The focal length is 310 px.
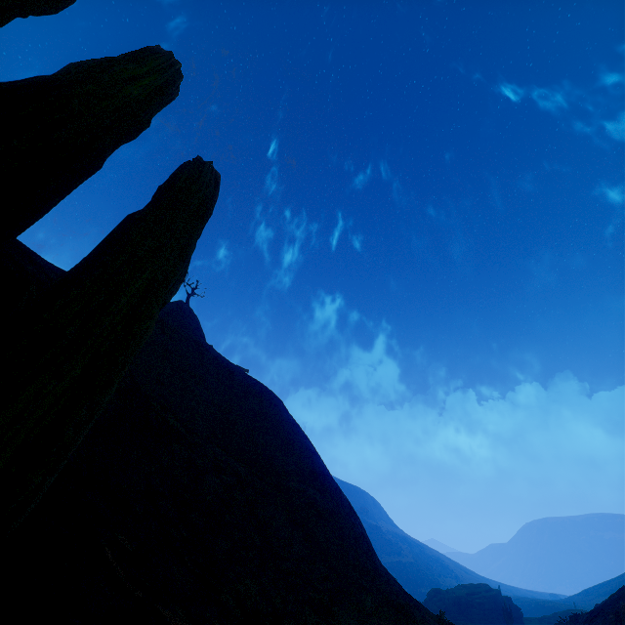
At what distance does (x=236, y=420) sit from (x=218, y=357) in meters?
4.15

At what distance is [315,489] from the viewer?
16.1m

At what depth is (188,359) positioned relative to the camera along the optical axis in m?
16.4

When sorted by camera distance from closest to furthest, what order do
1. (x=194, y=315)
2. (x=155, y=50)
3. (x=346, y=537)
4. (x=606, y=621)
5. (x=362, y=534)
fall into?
(x=155, y=50)
(x=346, y=537)
(x=362, y=534)
(x=606, y=621)
(x=194, y=315)

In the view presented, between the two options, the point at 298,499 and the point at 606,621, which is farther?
the point at 606,621

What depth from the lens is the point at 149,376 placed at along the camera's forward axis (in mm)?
12734

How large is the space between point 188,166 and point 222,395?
18.0 m

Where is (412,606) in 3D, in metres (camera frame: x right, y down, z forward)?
(3.93, 11.56, 12.27)

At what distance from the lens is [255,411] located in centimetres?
1917

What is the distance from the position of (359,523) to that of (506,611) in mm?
42238

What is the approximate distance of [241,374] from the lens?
21.4m

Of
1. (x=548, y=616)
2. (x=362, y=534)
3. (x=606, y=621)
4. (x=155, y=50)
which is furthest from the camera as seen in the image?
(x=548, y=616)

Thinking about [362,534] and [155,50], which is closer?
[155,50]

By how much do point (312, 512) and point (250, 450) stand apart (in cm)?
455

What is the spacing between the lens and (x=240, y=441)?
55.3 feet

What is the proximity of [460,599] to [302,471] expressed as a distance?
55.8 m

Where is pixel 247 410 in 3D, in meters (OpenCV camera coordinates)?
(-3.93, 5.94, 18.91)

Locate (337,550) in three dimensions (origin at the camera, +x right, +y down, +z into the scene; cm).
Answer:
(105, 1000, 1314)

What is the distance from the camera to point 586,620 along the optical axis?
19.4m

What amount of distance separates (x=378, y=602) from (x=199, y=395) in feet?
36.7

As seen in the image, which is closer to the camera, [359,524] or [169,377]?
[169,377]

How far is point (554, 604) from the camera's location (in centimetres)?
7219

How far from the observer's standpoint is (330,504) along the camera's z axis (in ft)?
50.7
